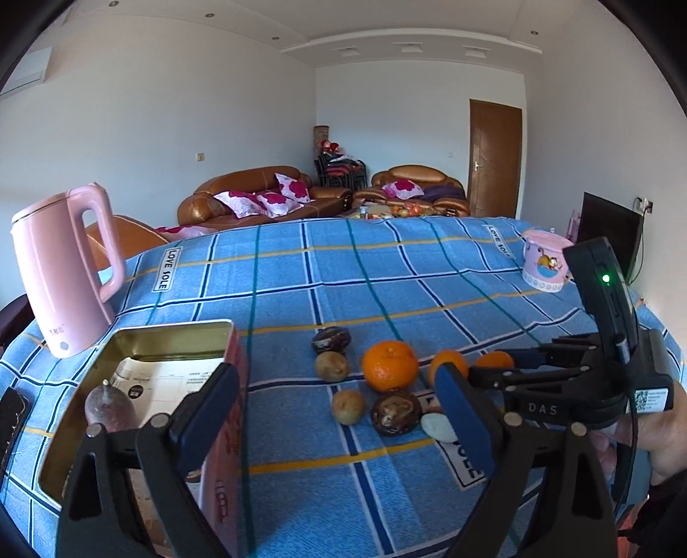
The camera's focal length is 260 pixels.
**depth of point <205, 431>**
around 2.9 inches

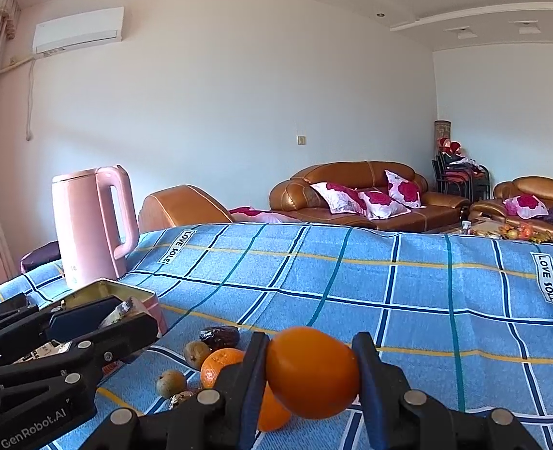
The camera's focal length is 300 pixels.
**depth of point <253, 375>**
around 3.4 inches

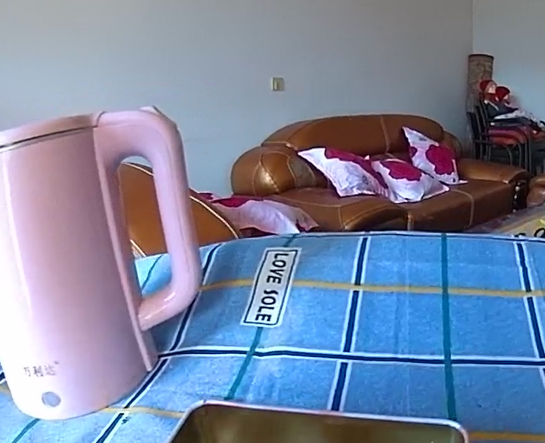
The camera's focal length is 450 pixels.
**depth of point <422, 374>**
around 11.6 inches

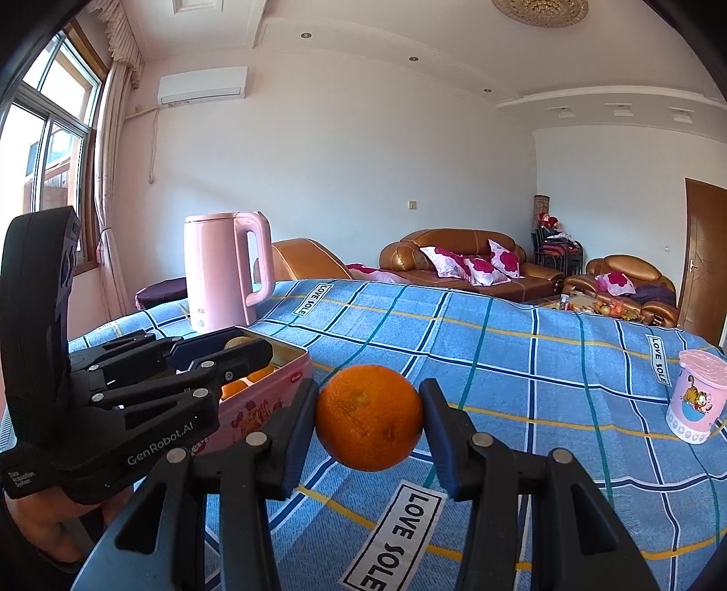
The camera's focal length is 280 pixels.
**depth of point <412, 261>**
around 97.0 inches

